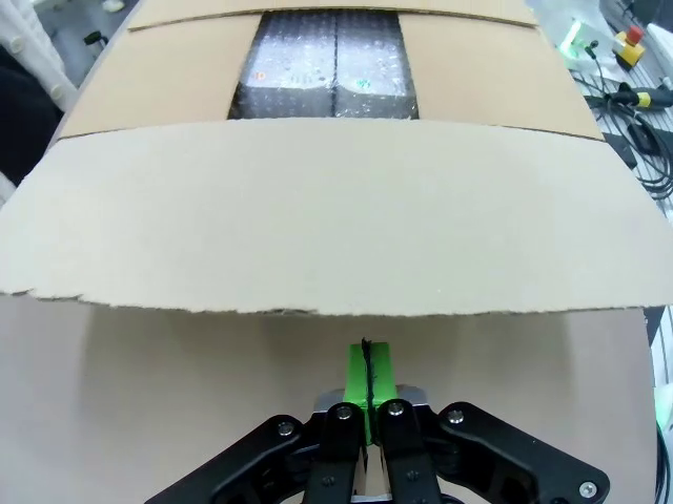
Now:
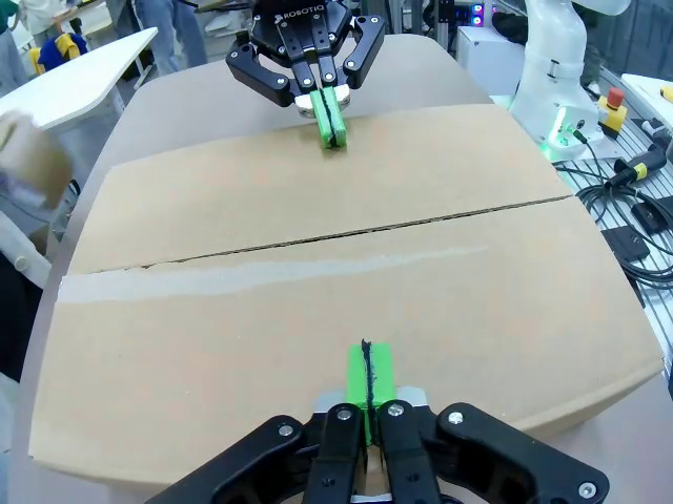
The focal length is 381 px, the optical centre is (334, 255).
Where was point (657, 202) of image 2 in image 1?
[655, 130]
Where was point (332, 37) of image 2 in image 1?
out of view
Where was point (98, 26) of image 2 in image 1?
out of view
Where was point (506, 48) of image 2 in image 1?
out of view
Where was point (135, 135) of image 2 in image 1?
out of view
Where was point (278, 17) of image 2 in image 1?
out of view
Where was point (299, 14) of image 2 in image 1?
out of view
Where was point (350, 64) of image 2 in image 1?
out of view
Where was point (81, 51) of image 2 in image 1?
out of view
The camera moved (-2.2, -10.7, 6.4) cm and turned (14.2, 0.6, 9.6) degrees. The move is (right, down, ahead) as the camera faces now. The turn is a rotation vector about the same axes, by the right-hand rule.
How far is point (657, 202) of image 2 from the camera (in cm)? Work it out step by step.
Match in image 1: (655, 130)
Lens distortion: too large to triangulate
Estimated depth ≈ 50.9 cm
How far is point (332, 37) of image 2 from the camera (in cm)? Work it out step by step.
Match in image 1: out of view, so can't triangulate
Estimated depth ≈ 24.7 cm
